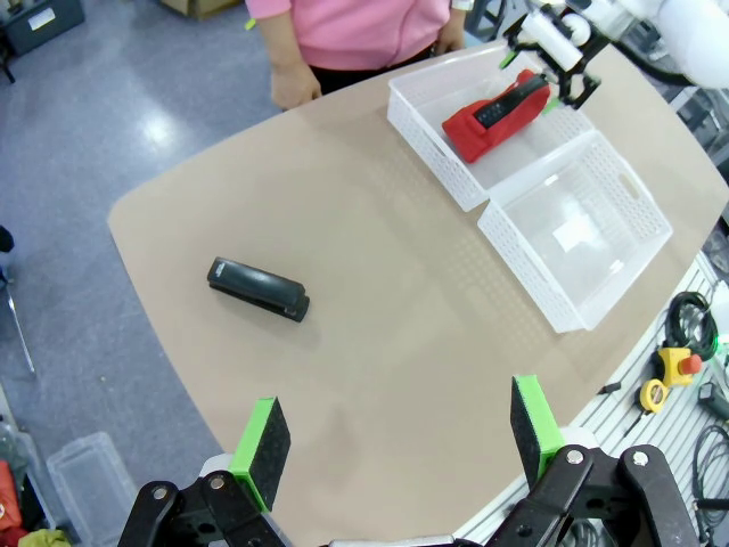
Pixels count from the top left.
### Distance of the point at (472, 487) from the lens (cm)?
about 45.1 centimetres

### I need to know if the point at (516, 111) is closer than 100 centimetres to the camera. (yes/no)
yes

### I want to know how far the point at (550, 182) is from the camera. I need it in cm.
about 61.5 centimetres

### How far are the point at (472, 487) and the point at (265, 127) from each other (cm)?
about 56.0 centimetres

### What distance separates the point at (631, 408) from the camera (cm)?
about 66.6 centimetres

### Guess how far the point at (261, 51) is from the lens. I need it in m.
about 1.779 metres

